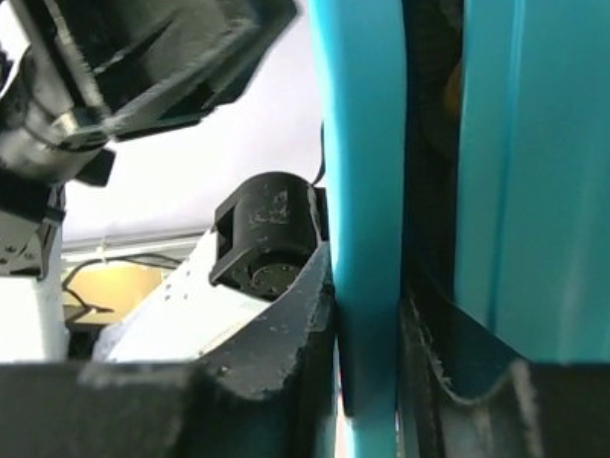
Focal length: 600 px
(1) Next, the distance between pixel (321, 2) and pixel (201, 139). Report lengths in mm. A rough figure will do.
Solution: 680 mm
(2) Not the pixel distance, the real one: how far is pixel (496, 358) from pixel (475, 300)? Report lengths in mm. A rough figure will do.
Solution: 33 mm
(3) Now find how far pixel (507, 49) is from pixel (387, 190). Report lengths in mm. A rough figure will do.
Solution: 29 mm
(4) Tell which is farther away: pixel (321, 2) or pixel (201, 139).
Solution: Pixel (201, 139)
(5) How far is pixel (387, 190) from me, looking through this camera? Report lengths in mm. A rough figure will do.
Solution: 96 mm
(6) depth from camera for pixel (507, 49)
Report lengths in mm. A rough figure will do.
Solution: 84 mm
